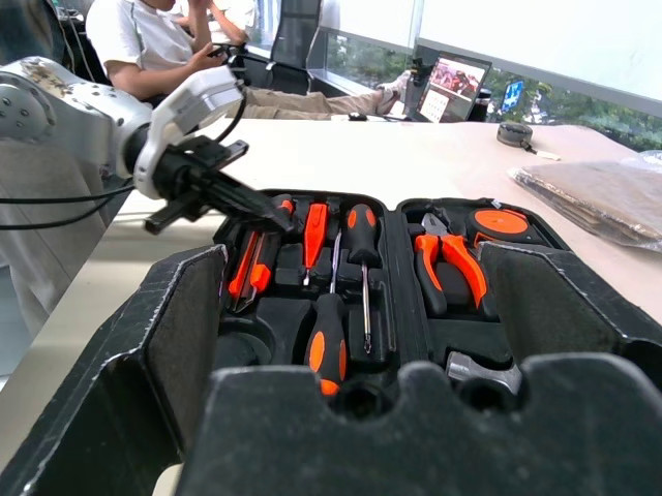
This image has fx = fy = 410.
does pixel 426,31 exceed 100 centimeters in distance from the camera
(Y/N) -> Y.
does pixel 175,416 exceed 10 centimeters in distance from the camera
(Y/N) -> N.
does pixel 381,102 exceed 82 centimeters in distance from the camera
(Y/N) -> Y.
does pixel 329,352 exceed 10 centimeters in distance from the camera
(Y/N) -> Y.
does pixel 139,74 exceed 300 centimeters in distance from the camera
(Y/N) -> N.
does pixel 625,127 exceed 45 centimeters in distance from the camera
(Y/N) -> Y.
